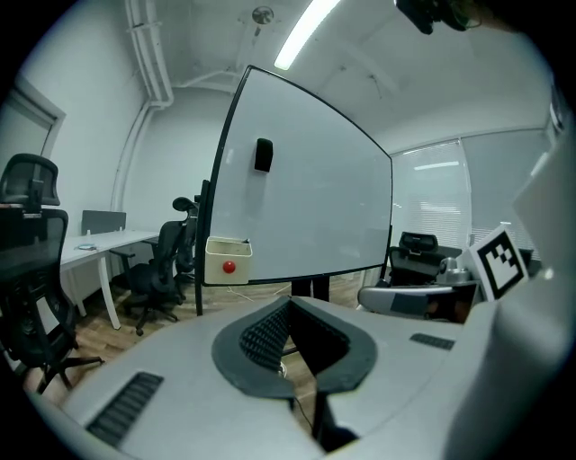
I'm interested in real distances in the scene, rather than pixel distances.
| distance the point at x=171, y=254 to the point at x=301, y=310 | 147.2 cm |
| viewer distance to the point at x=171, y=254 | 104.4 cm |
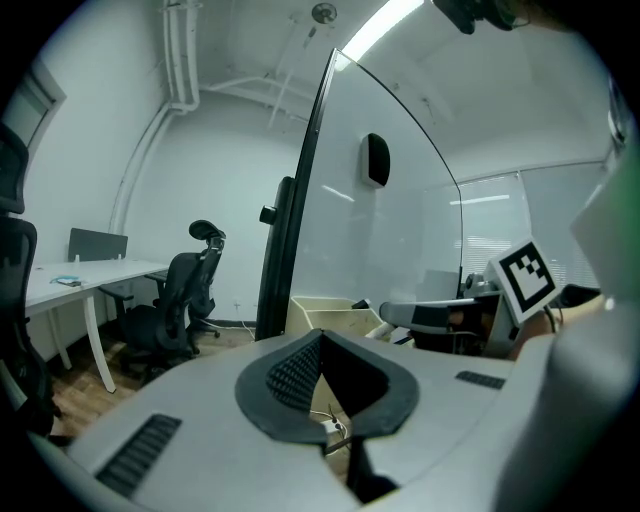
| distance the point at x=223, y=161 to the point at x=418, y=253 | 226.0 cm |
| viewer distance to the point at x=260, y=160 | 180.8 cm |
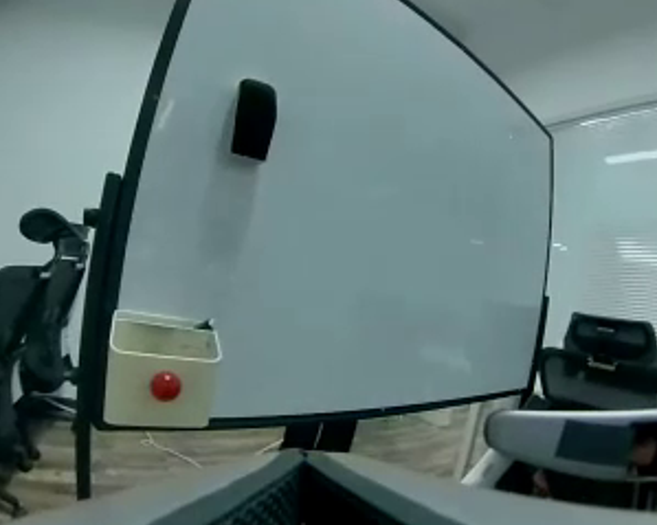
| distance the point at x=214, y=383 to the point at x=84, y=407 | 18.2 cm |
| viewer distance to the point at x=84, y=407 | 32.3 cm |
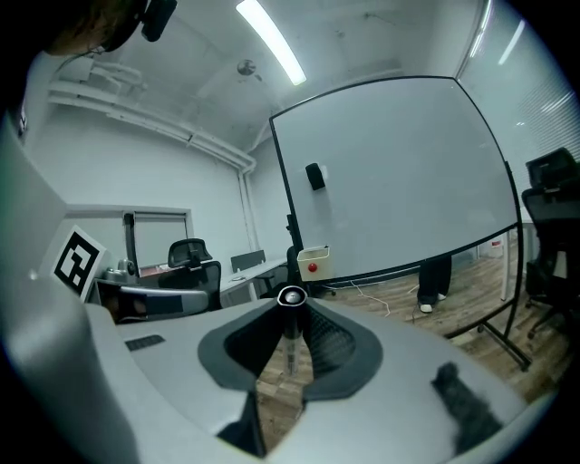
| distance the point at x=257, y=292 to the point at x=293, y=307 | 247.8 cm |
| viewer distance to the point at x=257, y=292 | 226.8 cm |
